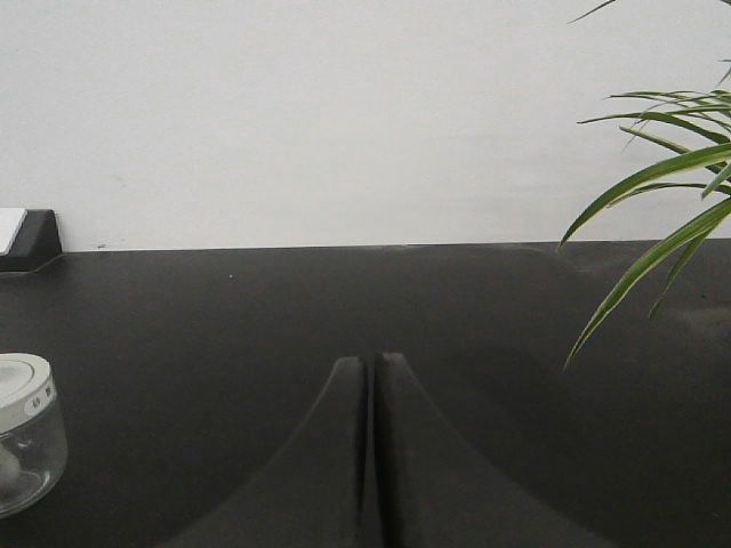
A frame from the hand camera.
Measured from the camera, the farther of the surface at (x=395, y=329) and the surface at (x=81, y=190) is the surface at (x=81, y=190).
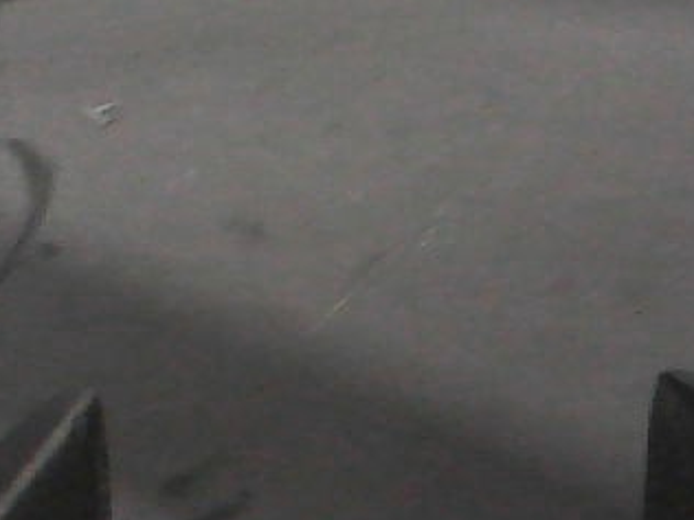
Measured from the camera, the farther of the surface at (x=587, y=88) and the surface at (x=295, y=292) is the surface at (x=587, y=88).
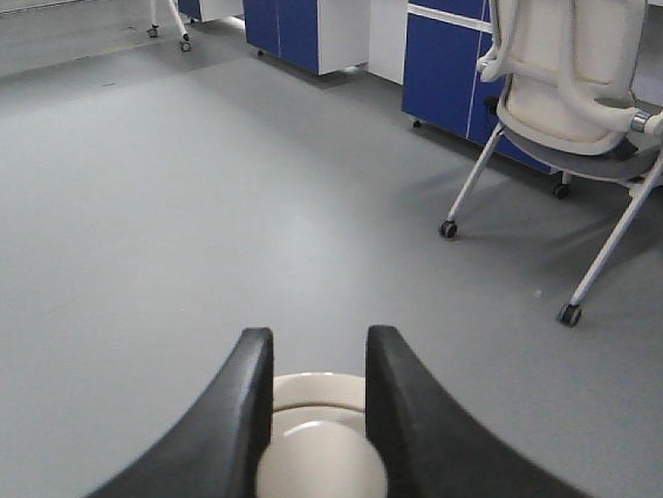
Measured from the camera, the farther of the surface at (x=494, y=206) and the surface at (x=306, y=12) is the surface at (x=306, y=12).
